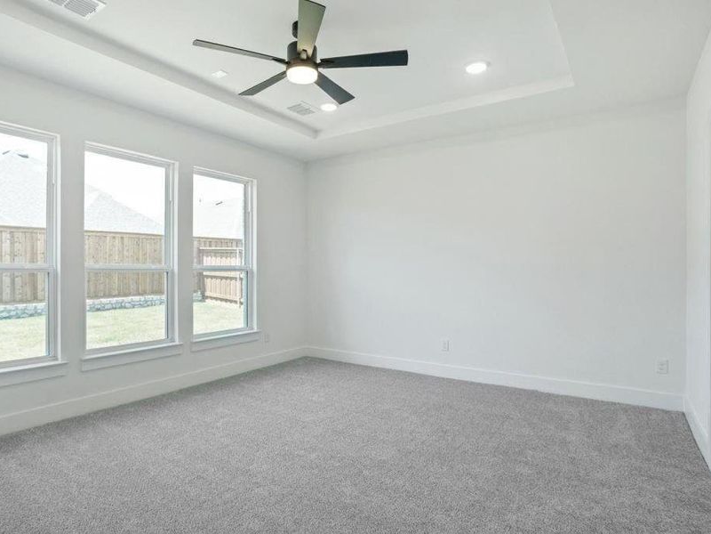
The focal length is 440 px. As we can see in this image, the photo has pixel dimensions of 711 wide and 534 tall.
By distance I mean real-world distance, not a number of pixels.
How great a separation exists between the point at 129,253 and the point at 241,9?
8.01 ft

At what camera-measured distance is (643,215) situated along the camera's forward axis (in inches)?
156

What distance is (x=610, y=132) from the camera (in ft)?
13.4

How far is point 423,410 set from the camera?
3782 mm

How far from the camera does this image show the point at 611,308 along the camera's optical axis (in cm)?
411

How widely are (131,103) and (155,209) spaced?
981mm

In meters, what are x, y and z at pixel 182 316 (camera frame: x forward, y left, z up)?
(4.43, 1.74, -0.50)

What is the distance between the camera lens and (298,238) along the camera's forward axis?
5.97 m

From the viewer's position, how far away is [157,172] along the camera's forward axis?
433cm

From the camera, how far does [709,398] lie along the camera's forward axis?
2787 millimetres

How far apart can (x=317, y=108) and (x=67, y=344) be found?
119 inches

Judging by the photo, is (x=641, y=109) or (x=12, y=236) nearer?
(x=12, y=236)

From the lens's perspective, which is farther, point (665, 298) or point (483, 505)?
point (665, 298)

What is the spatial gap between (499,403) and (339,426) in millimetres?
1516

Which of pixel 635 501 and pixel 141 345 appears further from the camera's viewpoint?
pixel 141 345

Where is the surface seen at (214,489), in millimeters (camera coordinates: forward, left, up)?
(2430, 779, -1224)

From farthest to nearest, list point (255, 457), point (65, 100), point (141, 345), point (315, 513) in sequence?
point (141, 345) → point (65, 100) → point (255, 457) → point (315, 513)

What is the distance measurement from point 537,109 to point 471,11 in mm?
1682

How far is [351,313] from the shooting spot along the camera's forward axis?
567 centimetres

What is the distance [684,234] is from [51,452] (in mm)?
5068

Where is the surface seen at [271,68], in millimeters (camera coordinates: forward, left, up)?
(3465, 660, 1557)

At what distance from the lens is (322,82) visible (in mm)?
2934

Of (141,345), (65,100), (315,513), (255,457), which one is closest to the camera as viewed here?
(315,513)
